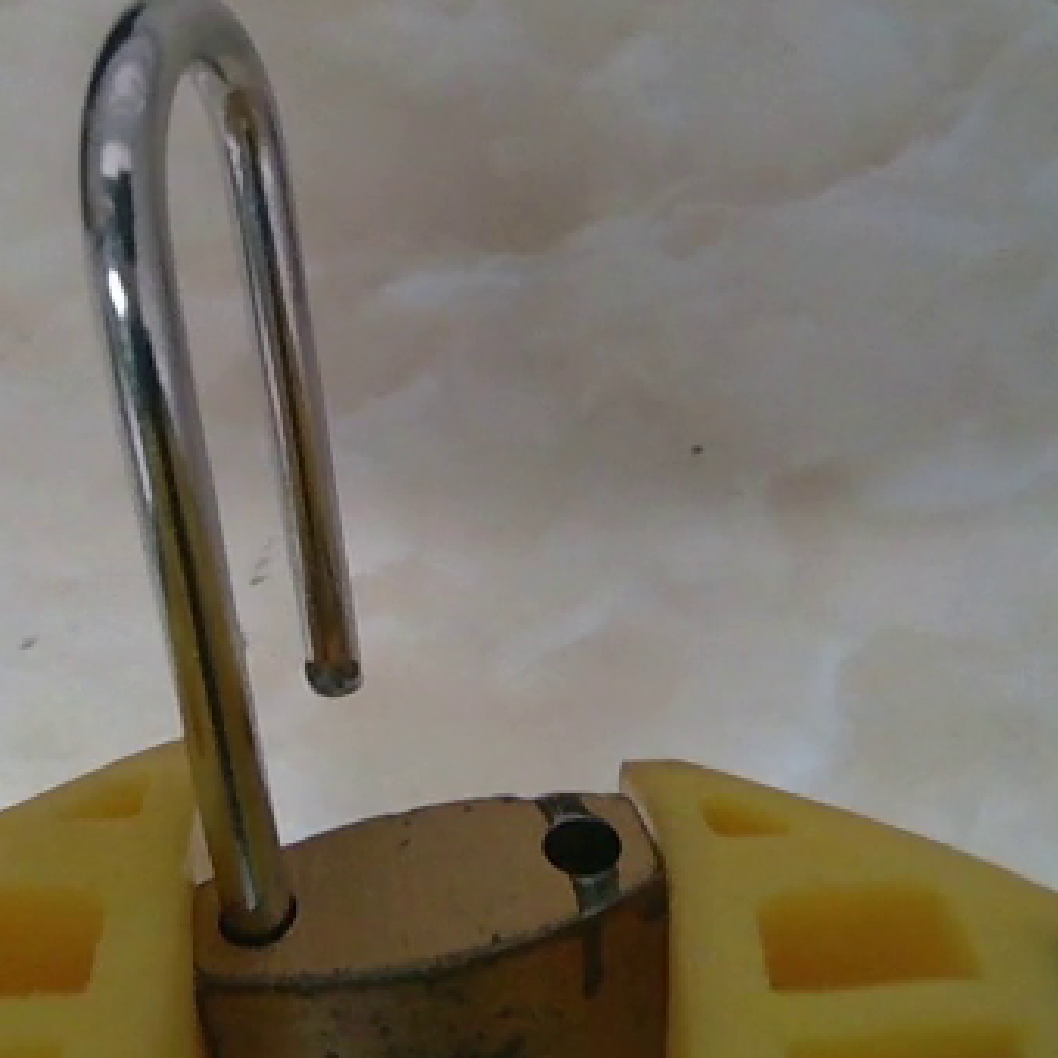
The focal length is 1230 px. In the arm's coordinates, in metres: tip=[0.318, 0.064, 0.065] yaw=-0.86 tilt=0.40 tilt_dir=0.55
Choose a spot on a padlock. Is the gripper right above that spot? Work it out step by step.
Padlock: at (424, 953)
Going straight down, the gripper lands at: (400, 820)
Offset right in the picture ≈ 0.000 m
Offset up in the picture ≈ 0.000 m
Picture right, in the arm's axes = (cos(yaw), sin(yaw)) = (cos(-0.86), sin(-0.86)) = (0.652, -0.758)
Picture up, in the arm's axes = (-sin(yaw), cos(yaw)) = (0.758, 0.652)
Move = offset right × picture right + offset up × picture up = 0.000 × (0.652, -0.758) + 0.000 × (0.758, 0.652) = (0.000, 0.000) m
Goal = tip + move = (0.318, 0.064) + (0.000, 0.000) = (0.318, 0.064) m
Distance to move = √(0.000² + 0.000²) = 0.000 m
Lined up (within 0.02 m)? 0.000 < 0.02, so yes
